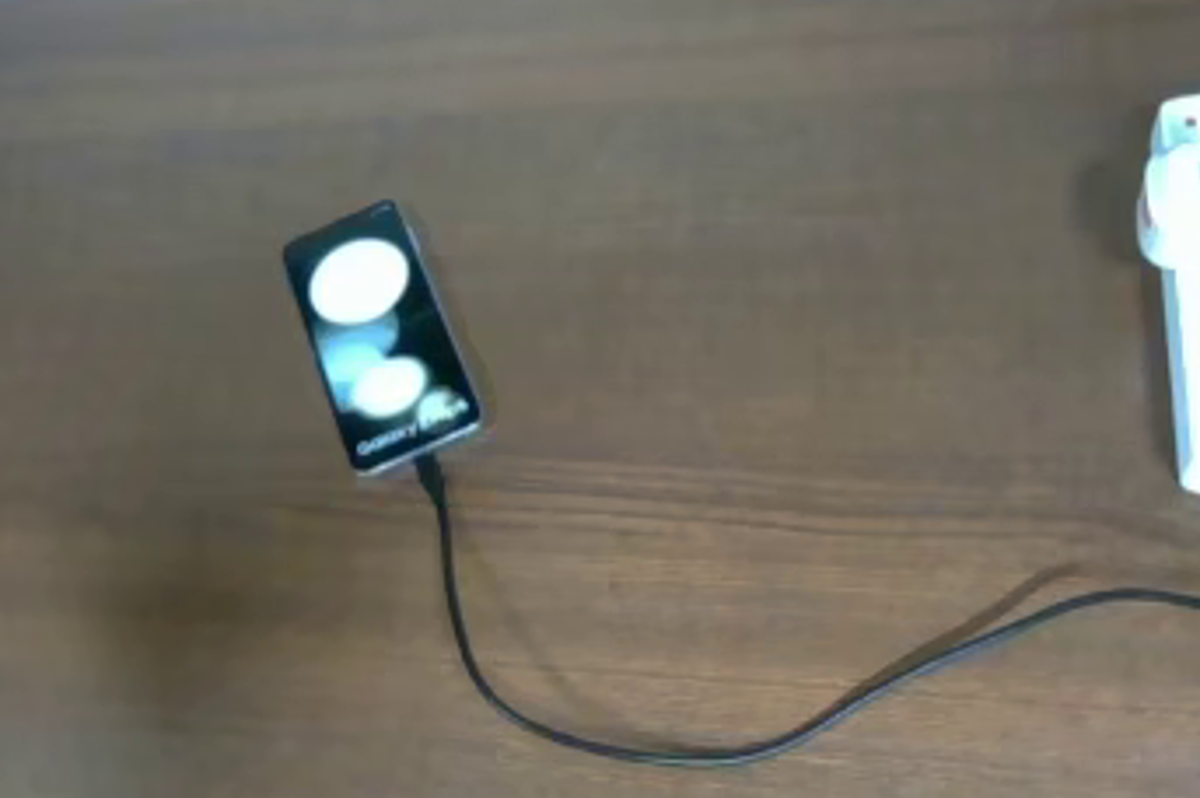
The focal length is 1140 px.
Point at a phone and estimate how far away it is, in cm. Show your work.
Location: (386, 351)
Edges: (317, 363), (443, 311)
Apparent size = sqrt((443 - 317)^2 + (363 - 311)^2) = 136 px
True size: about 7.3 cm
Distance from the camera = focal length * true size / apparent size = 1140 * 7.3 / 136 = 61.2 cm
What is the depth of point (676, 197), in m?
0.616
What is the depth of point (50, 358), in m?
0.651
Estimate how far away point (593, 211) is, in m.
0.624
